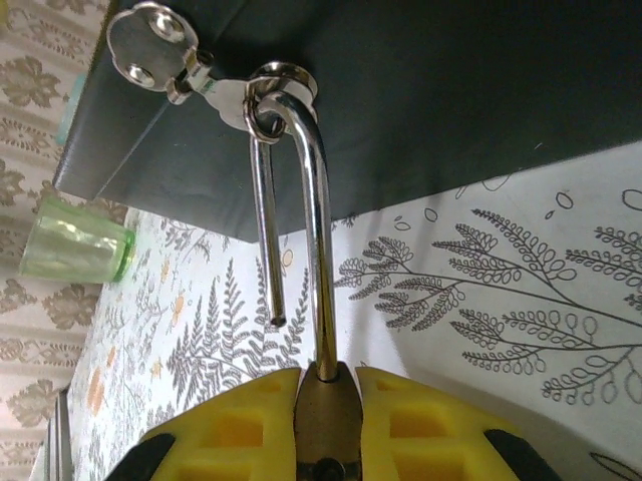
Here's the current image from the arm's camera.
Prompt: please estimate depth for the padlock at pixel (323, 421)
Response: I'd say 8 centimetres.

Prompt: Answer this for the image: the surface at (298, 19) closer to the camera than the surface at (194, 315)? Reply YES or NO.
Response: YES.

Prompt: Depth-wise, which is further back, the surface at (22, 387) or the surface at (155, 442)?
Response: The surface at (22, 387), by depth.

